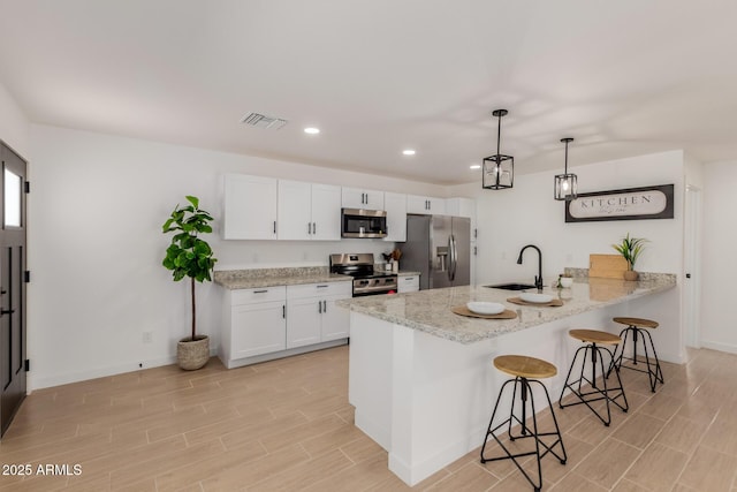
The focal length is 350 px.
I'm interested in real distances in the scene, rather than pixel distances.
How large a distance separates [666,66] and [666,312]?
3.24 m

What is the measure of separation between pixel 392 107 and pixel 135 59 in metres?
1.68

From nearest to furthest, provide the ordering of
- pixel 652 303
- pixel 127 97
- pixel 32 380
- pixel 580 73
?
pixel 580 73 < pixel 127 97 < pixel 32 380 < pixel 652 303

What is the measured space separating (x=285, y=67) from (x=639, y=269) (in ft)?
14.7

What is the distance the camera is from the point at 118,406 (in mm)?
2891

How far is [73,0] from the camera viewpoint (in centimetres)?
153

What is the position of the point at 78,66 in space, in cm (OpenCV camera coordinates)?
(-176, -109, 210)

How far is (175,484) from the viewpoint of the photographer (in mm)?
1967

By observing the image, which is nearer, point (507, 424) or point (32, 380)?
point (507, 424)

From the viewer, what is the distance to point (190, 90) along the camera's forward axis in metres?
2.42

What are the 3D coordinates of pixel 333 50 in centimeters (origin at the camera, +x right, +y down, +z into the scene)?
(-19, -107, 190)

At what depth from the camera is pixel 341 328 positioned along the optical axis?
4480 mm

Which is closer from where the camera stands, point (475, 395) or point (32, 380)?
point (475, 395)

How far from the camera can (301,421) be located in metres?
2.67

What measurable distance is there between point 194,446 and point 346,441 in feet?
3.35

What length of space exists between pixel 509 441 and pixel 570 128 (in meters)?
2.66

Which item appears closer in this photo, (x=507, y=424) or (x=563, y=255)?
(x=507, y=424)

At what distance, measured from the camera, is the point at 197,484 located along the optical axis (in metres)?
1.97

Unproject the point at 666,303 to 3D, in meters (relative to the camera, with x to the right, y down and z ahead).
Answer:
(3.46, 0.67, 4.03)

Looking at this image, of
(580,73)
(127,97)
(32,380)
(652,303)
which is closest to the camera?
(580,73)

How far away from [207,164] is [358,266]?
2.45 meters

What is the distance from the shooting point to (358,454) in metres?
2.26

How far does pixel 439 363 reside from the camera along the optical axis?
2.12 meters
